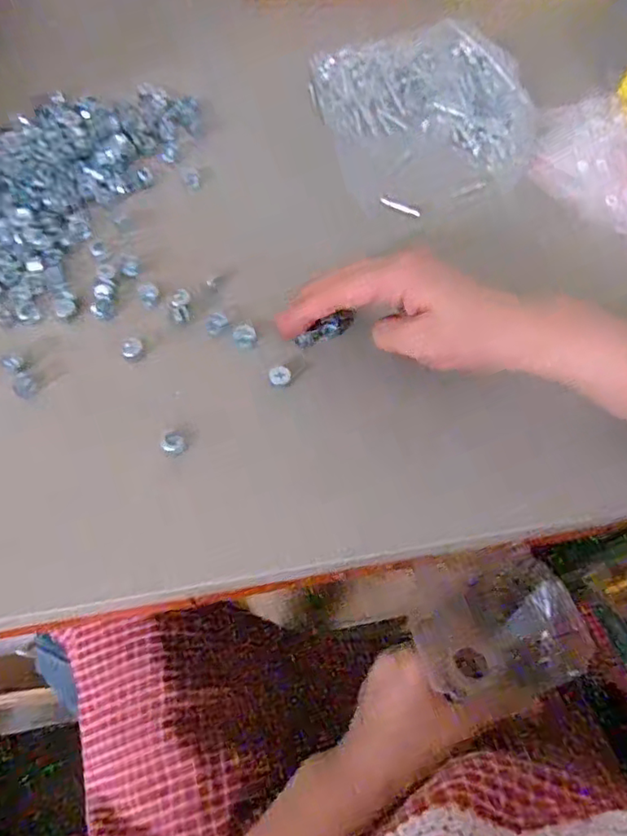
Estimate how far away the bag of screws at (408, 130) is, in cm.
51.9
